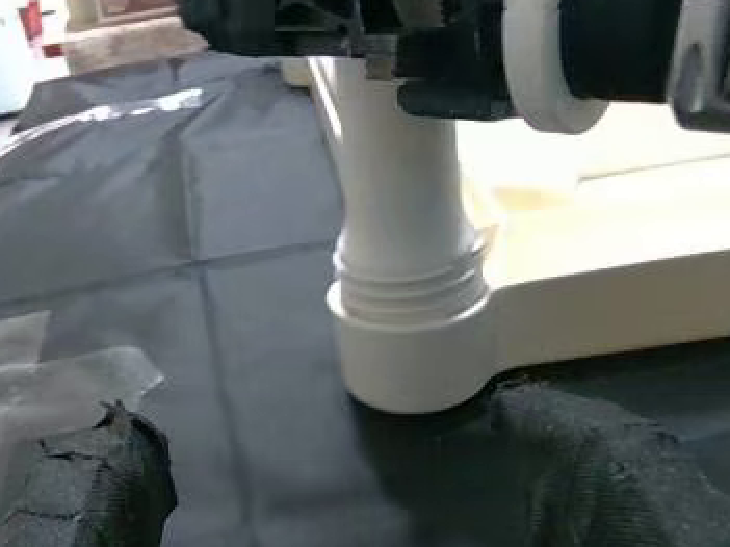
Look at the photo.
which one closer to camera, the socket collar near <410, 333> or point <246, 277>? Format: JSON
=> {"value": "socket collar near <410, 333>"}
How far into the scene is point <261, 365>, counting from the camera in m? A rough figure will do. Format: JSON
=> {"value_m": 0.32}
Q: distance between the socket collar near <410, 333> and point <261, 365> in m? A rough figure will do. Format: JSON
=> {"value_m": 0.08}
Estimate the true distance between point <32, 525> and point <273, 236>. Use m. A rough figure will do. Format: JSON
=> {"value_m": 0.37}
